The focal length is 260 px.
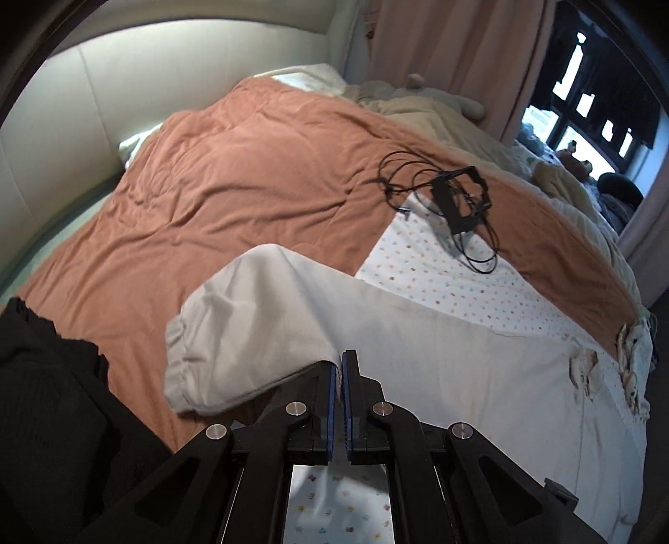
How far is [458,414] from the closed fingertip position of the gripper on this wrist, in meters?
0.257

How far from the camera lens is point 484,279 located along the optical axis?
1.518 feet

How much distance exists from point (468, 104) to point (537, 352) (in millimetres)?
1159

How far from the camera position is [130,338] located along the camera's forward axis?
240 millimetres

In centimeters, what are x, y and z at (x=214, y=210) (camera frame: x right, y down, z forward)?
(-19.9, -12.9, 36.9)

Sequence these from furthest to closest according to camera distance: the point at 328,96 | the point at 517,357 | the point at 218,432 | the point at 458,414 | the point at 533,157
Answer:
1. the point at 533,157
2. the point at 328,96
3. the point at 517,357
4. the point at 458,414
5. the point at 218,432

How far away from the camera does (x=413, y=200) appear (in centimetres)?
45.8

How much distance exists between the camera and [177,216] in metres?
0.359

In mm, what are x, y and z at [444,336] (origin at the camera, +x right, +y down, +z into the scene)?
(161, 69, 358)

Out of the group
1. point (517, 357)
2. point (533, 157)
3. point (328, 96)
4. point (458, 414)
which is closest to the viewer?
point (458, 414)

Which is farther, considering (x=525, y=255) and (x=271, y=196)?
(x=525, y=255)

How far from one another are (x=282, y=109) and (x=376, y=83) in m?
0.797

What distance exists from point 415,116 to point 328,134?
0.300 m

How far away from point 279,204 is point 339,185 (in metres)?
0.117

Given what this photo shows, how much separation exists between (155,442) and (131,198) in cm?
43.8

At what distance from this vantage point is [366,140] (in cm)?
47.9

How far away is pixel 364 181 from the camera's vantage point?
0.448 metres

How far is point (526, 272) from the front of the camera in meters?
0.485

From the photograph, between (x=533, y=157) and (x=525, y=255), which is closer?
(x=525, y=255)

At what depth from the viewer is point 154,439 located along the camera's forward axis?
16.9 centimetres

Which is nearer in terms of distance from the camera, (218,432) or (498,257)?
(218,432)

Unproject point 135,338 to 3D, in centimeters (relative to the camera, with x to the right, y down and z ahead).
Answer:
(-25.0, 6.1, 24.2)

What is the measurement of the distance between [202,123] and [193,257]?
1.108 feet

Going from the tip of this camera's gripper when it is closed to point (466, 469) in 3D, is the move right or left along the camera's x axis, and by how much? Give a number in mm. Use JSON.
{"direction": "right", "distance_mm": 34}

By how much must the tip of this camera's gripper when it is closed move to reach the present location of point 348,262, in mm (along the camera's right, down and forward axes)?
(19, -78, 272)

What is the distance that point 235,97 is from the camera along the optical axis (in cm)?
52.0

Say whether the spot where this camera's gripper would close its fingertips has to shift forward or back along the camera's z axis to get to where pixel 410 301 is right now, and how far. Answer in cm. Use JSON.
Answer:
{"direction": "forward", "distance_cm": 24.8}
